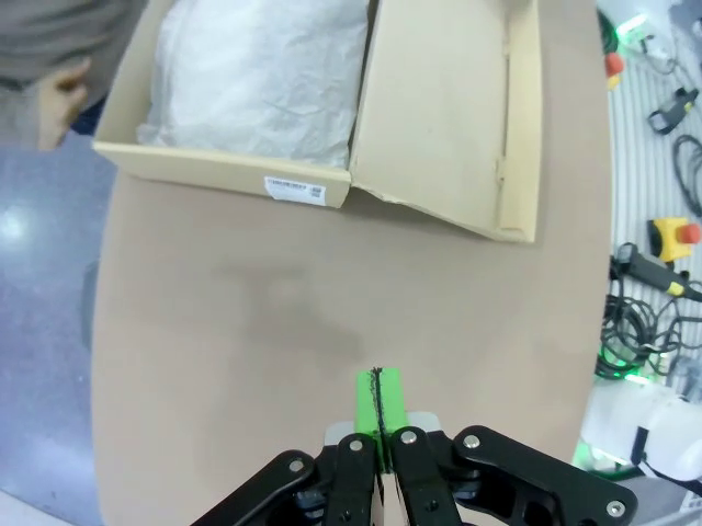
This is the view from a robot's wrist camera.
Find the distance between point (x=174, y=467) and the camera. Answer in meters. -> 0.376 m
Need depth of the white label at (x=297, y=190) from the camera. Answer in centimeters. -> 32.4 cm
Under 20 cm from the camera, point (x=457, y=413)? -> Nope
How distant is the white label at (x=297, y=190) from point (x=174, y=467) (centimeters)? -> 32.5 cm
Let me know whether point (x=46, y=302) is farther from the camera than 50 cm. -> Yep
